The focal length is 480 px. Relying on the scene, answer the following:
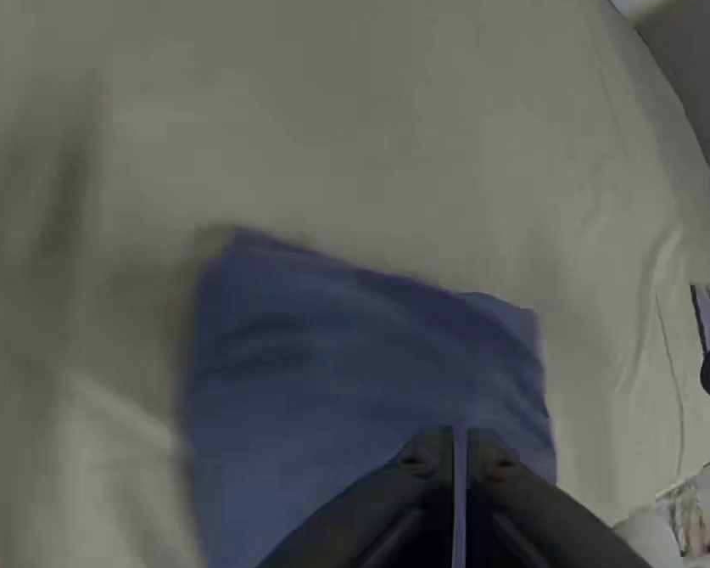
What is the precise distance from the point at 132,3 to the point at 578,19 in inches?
31.82

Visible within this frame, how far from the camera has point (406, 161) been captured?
331 millimetres

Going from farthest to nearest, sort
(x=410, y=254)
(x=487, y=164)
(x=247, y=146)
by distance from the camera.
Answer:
1. (x=487, y=164)
2. (x=410, y=254)
3. (x=247, y=146)

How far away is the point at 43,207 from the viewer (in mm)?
186

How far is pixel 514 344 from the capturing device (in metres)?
0.34

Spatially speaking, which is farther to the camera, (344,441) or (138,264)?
(344,441)

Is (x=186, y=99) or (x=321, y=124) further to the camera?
(x=321, y=124)

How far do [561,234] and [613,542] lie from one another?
419mm

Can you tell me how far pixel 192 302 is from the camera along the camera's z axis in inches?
8.59

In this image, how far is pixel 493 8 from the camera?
0.51 metres

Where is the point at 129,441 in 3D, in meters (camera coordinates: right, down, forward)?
(-0.096, 0.066, 0.186)

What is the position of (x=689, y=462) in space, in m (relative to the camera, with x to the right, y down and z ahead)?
(0.412, 0.246, 0.490)

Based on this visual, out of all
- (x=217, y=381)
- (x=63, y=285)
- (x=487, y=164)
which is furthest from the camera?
(x=487, y=164)

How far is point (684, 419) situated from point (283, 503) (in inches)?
21.46

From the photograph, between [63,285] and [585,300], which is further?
[585,300]

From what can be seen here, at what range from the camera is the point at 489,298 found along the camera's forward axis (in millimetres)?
340

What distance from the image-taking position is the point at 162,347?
0.20 meters

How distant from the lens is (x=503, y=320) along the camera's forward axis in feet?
1.13

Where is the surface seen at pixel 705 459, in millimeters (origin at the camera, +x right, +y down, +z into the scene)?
(470, 266, 523)

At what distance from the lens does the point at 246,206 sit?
24.8 centimetres

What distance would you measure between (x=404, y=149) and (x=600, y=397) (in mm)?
290

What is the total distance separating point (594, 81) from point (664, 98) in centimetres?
42.1

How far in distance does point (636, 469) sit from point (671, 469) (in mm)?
102
